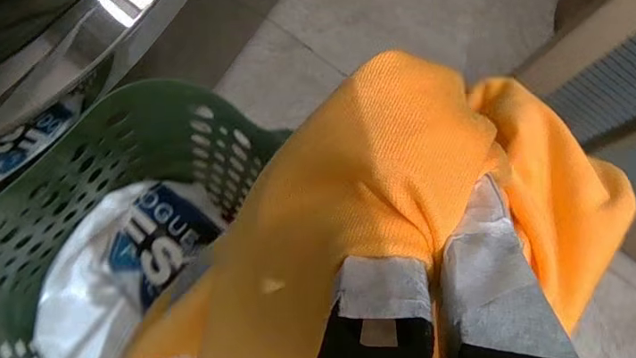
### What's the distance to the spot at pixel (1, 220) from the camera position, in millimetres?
Around 446 millimetres.

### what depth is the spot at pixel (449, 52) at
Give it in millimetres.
I'd say 880 millimetres.

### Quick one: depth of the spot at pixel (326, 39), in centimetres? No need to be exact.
85 centimetres.

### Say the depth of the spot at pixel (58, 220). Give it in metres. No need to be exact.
About 0.53 metres.

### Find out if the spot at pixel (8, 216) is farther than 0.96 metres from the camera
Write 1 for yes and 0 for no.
0

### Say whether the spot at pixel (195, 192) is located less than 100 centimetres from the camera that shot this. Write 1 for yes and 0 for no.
1

